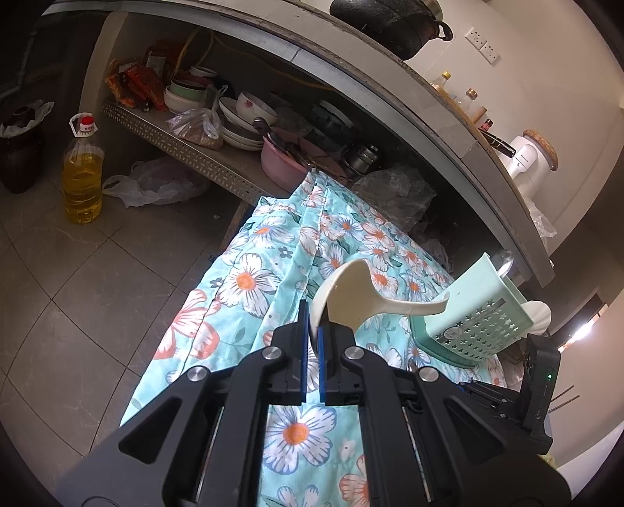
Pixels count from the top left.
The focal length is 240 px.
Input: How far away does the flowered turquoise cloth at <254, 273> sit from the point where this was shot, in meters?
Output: 0.213 m
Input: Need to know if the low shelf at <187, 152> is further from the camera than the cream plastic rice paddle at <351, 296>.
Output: yes
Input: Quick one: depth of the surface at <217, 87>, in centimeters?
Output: 56.0 cm
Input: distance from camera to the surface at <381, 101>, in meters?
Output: 0.382 m
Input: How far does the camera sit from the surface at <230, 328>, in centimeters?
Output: 16.7 cm
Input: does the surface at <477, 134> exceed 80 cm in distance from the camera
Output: no
